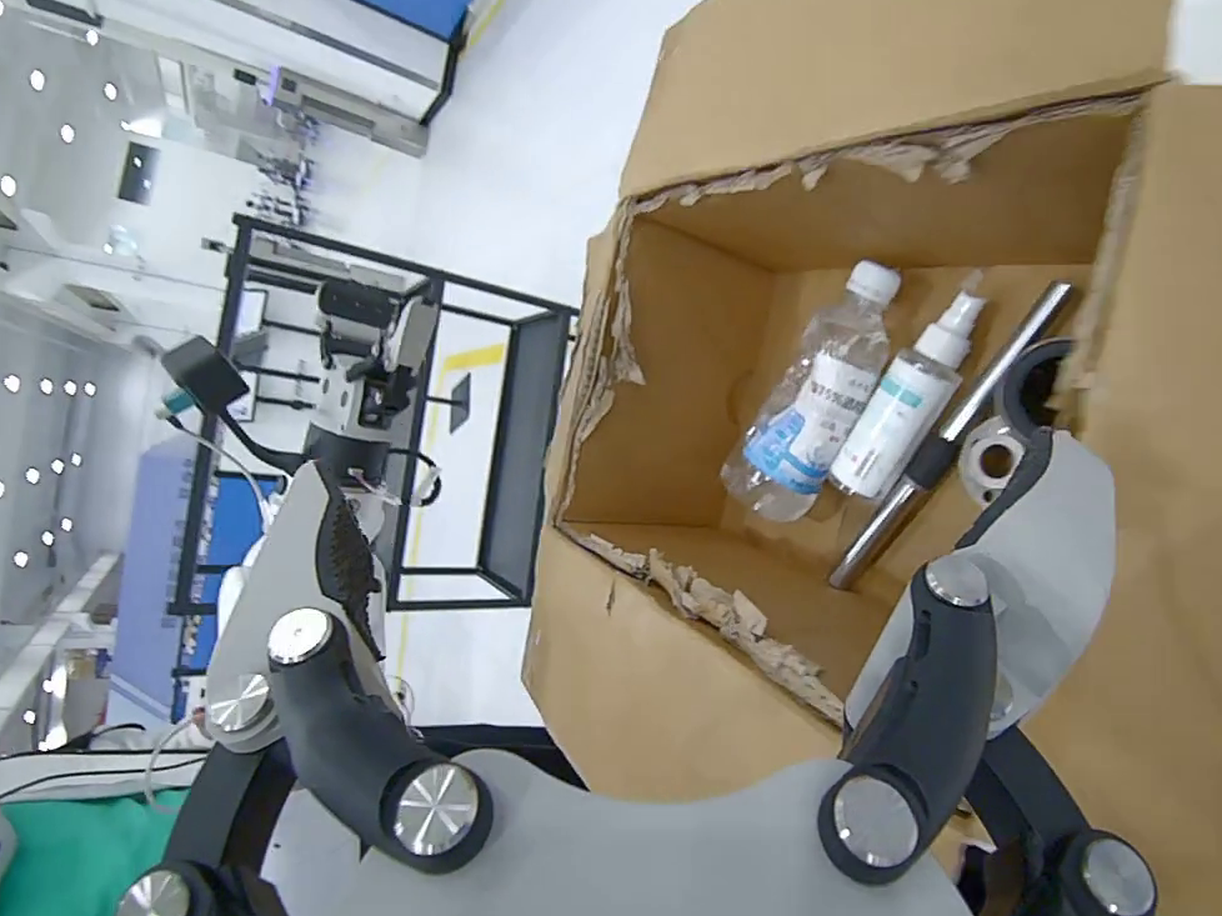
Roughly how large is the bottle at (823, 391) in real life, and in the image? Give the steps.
Real size: about 18.6 cm
Opposite edges: (752, 510), (895, 272)
Size in the image = sqrt((895 - 752)^2 + (510 - 272)^2) = 278 px
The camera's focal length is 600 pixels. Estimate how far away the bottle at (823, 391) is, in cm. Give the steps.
Depth = focal length * real size / size in the image = 600 * 18.6 / 278 = 40.1 cm
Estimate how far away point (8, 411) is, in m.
4.42
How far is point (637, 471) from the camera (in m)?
0.44
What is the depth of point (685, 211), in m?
0.38
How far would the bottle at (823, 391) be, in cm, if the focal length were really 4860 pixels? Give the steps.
Depth = focal length * real size / size in the image = 4860 * 18.6 / 278 = 325.2 cm
